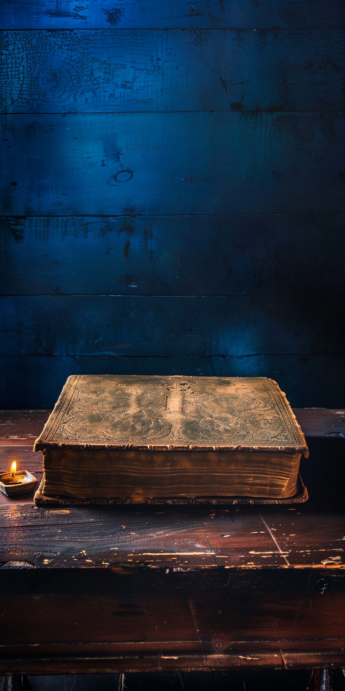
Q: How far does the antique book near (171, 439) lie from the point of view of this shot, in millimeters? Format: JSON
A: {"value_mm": 639}
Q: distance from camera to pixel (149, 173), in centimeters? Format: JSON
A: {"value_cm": 95.0}
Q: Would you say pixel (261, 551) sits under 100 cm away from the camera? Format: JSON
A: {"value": true}
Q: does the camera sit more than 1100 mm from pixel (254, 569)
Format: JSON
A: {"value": false}
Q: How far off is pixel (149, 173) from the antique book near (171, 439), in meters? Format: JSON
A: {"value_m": 0.495}
